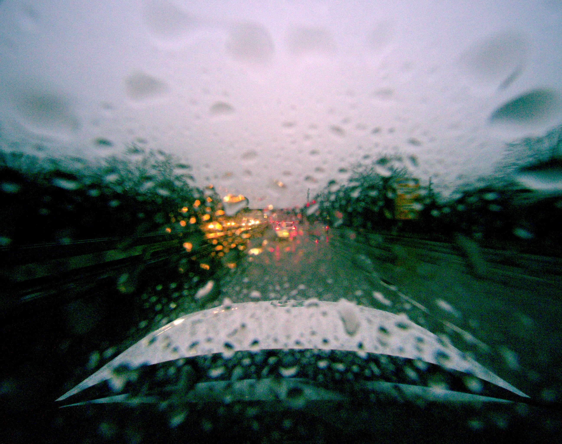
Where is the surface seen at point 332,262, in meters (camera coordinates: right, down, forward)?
(1.72, 1.51, 7.68)

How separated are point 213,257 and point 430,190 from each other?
21575mm

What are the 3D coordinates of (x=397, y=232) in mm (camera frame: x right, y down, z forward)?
(12639, 1325, 23661)

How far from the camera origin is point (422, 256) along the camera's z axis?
20974 millimetres

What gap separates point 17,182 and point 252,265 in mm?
26697

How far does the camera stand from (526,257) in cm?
805

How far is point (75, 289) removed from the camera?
2.66 metres

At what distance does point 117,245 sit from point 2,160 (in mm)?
21667

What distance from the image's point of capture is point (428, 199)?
2076 centimetres

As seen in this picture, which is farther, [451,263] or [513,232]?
[451,263]

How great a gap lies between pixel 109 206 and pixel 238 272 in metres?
25.5

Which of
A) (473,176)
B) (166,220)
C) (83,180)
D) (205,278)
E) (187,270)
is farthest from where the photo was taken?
(166,220)

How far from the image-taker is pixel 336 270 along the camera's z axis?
637cm

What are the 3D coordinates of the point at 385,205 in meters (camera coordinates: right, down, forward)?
(10.60, -1.55, 22.11)

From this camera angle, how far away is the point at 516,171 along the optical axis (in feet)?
55.5

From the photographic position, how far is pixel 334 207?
49799 millimetres

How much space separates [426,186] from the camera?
20944 millimetres

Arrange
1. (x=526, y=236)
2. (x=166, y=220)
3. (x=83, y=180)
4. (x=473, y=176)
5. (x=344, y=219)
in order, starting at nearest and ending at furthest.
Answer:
1. (x=526, y=236)
2. (x=473, y=176)
3. (x=83, y=180)
4. (x=166, y=220)
5. (x=344, y=219)

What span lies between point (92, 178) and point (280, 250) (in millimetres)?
23926

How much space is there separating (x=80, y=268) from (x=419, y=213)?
974 inches

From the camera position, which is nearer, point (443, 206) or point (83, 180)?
point (443, 206)

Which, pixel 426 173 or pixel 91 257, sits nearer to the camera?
pixel 91 257

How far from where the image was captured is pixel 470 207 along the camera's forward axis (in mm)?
18257
